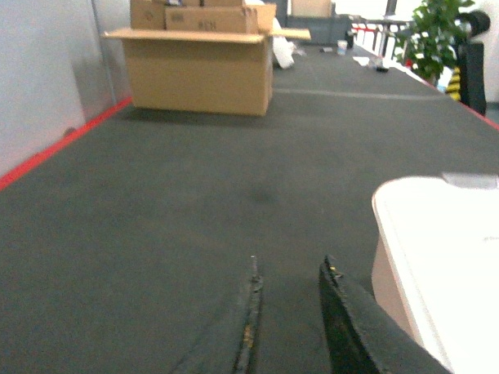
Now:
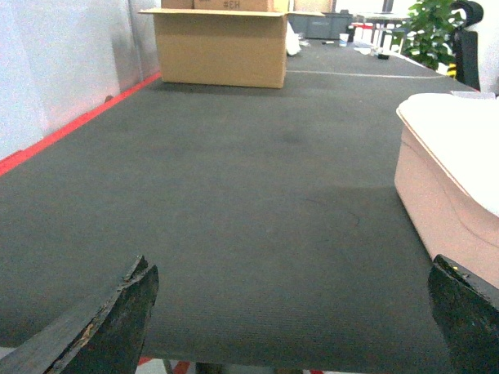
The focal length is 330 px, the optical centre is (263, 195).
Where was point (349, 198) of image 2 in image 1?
[314, 298]
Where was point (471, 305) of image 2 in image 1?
on the gripper
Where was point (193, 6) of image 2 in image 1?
[165, 26]
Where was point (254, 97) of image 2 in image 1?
[230, 130]
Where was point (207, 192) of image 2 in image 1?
[140, 287]
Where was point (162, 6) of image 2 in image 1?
[132, 27]
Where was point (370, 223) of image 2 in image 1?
hidden
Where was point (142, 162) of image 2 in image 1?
[76, 235]
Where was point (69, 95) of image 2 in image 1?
[12, 137]
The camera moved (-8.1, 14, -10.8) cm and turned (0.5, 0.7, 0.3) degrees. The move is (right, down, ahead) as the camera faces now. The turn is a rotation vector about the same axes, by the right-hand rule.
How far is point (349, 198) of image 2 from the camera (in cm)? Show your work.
Match in image 1: (314, 298)
Lens distortion: small
With the camera's turn undone = (314, 298) rotated by (-0.5, -0.7, -0.3) degrees = (311, 301)
Shift in y = 301 - 198 = 103 px
Pixels from centre = 301 - 195 = 106 px
Depth = (focal length · move down - pixels from centre · move ahead) / shift = (330 · 14 - 106 · (-10.8)) / 103 = (4620 - (-1144.8)) / 103 = 5764.8 / 103 = 56.0 cm
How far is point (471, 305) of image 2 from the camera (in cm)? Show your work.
Match in image 1: it moves with the camera, so can't triangulate
Estimated depth ≈ 8.1 cm
